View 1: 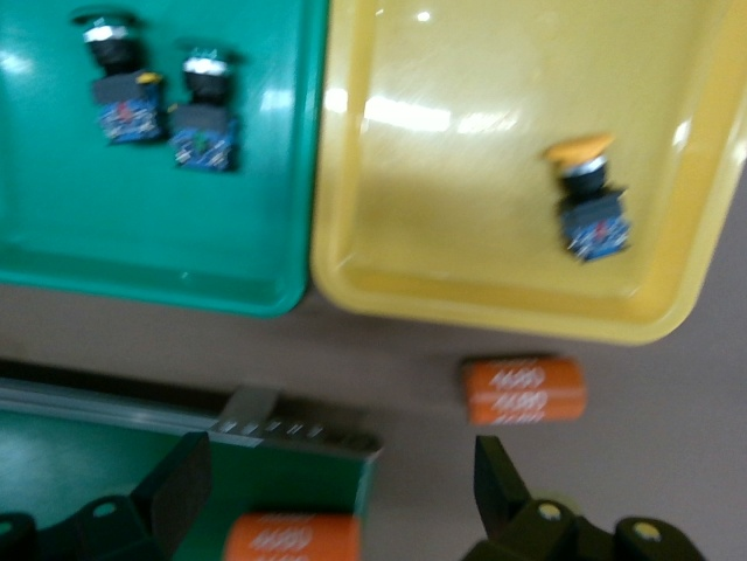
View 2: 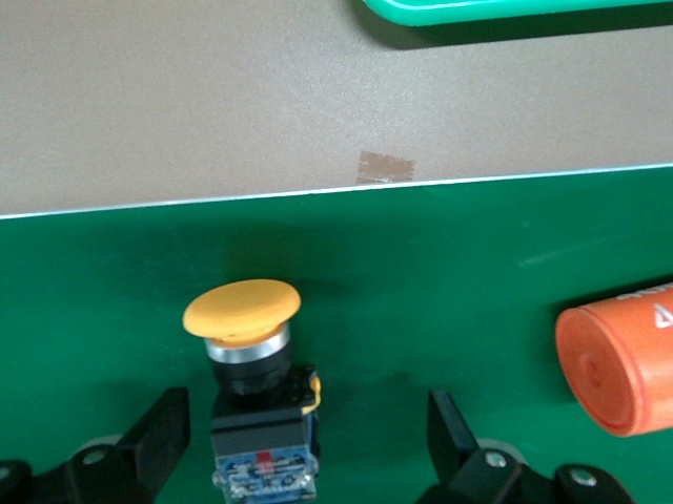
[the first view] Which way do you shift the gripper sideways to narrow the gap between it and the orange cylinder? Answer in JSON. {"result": "right"}
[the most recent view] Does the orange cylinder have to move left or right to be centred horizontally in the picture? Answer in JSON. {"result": "left"}
